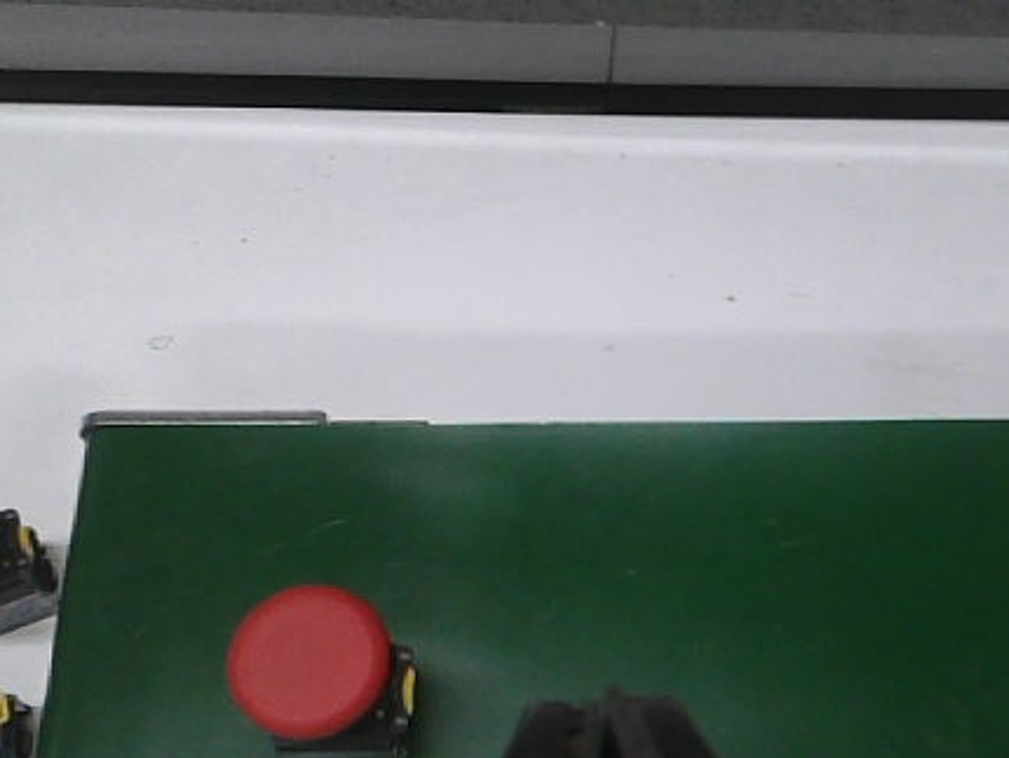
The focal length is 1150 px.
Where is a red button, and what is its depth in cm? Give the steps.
Location: (308, 655)
Opposite edges: (228, 661), (390, 661)
Apparent size = 390 - 228 = 162 px
Physical size ≈ 4.2 cm
Depth = focal length * physical size / apparent size = 1150 * 4.2 / 162 = 29.8 cm
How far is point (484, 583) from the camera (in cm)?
36.0
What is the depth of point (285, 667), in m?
0.305
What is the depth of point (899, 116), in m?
0.513
